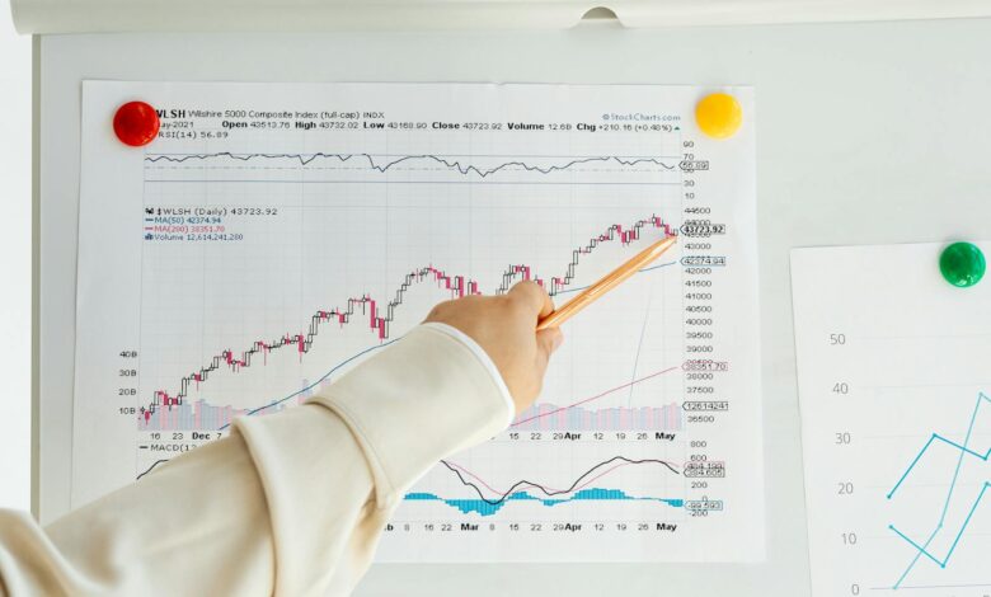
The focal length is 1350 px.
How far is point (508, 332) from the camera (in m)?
0.525
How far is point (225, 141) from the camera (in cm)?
60.6
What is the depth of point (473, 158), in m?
0.608
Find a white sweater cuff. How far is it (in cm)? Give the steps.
Location: (418, 405)
Edges: (357, 441), (492, 365)
Size in the image = √((492 - 357)² + (441 - 365)²) = 155 px
Physical size ≈ 5.6 cm
Distance = focal length × physical size / size in the image = 1350 × 5.6 / 155 = 48.8 cm
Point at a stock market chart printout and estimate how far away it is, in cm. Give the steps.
Location: (413, 234)
Edges: (83, 224), (759, 366)
Size in the image = √((759 - 83)² + (366 - 224)²) = 691 px
Physical size ≈ 31.0 cm
Distance = focal length × physical size / size in the image = 1350 × 31.0 / 691 = 60.6 cm
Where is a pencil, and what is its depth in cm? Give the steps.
Location: (606, 283)
Edges: (538, 329), (676, 236)
Size in the image = √((676 - 538)² + (329 - 236)²) = 166 px
Physical size ≈ 7.3 cm
Distance = focal length × physical size / size in the image = 1350 × 7.3 / 166 = 59.4 cm
